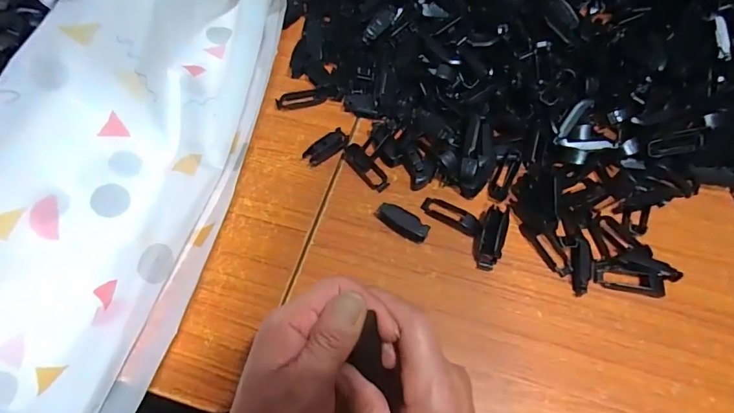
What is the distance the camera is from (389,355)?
250 millimetres

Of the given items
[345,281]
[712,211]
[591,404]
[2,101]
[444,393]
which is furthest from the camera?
[712,211]

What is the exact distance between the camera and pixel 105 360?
0.313 m

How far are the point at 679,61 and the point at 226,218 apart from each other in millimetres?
480

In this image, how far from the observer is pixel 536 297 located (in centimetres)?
36.6

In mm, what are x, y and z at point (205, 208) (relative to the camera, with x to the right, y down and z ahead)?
(-149, 2, 397)

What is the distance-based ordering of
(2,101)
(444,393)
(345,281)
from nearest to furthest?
(444,393)
(345,281)
(2,101)

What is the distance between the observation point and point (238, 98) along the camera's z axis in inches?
17.82

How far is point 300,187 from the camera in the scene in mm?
417

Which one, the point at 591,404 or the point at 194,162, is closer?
the point at 591,404

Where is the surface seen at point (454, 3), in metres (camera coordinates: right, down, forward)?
(0.097, -0.224, 0.475)

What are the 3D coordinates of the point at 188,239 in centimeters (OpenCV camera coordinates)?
(-15.9, 3.0, 38.4)

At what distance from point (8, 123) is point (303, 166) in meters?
0.250

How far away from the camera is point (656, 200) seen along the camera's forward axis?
408 millimetres

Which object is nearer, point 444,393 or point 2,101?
point 444,393

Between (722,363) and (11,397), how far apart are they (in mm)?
542

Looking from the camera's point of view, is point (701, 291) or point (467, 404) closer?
point (467, 404)

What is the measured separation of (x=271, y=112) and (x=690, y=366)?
0.441 metres

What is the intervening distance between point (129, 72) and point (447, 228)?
1.062ft

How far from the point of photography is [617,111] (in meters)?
0.435

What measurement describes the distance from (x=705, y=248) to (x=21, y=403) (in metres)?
0.570

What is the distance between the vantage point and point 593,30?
51.6 cm

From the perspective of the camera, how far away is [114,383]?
326 millimetres
